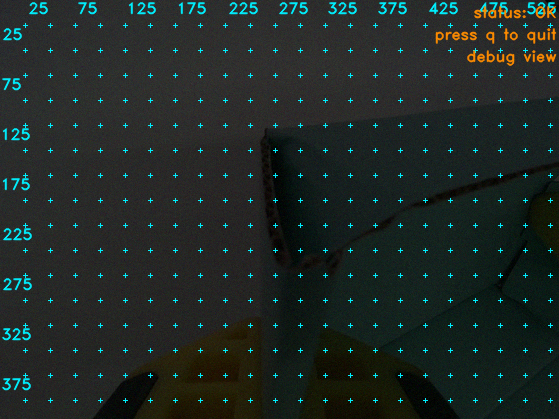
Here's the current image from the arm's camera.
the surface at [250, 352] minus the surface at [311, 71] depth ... -0.30 meters
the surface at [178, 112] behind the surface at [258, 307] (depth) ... 0.07 meters
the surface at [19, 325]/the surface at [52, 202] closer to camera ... the surface at [19, 325]
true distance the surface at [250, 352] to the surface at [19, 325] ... 0.21 meters
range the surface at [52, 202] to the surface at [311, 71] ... 0.28 meters
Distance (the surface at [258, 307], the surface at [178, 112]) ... 0.19 meters
